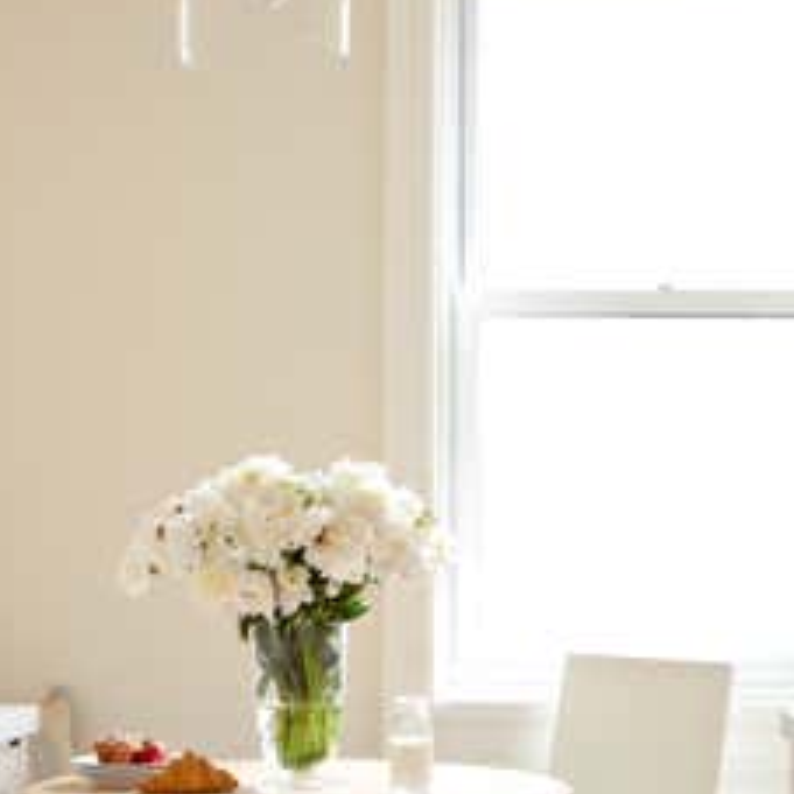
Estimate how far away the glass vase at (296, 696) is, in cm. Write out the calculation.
Edge pixels: (296, 619), (296, 775)
Real span: about 27.1 cm
Apparent span = 775 - 619 = 156 px
Focal length: about 2120 px
Depth = focal length * real span / apparent span = 2120 * 27.1 / 156 = 368.3 cm
